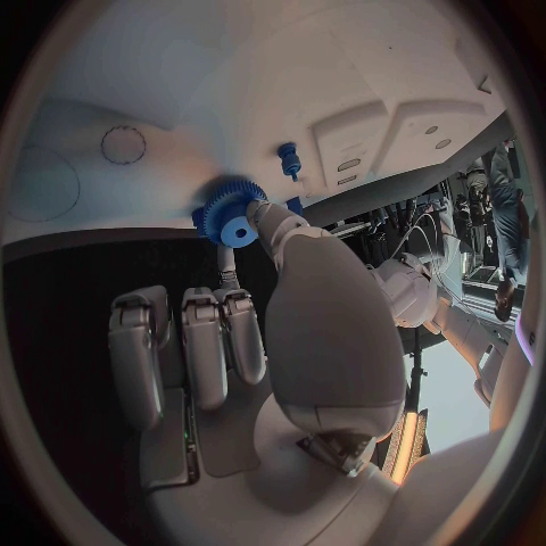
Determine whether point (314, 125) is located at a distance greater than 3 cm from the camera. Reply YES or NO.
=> YES
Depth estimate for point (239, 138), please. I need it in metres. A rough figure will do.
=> 0.08 m
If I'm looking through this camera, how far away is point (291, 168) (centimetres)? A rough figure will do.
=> 10 cm
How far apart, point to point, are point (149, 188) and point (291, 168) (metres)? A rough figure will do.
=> 0.10 m
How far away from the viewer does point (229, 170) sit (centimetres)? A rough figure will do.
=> 10 cm
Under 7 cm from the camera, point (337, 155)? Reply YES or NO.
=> NO
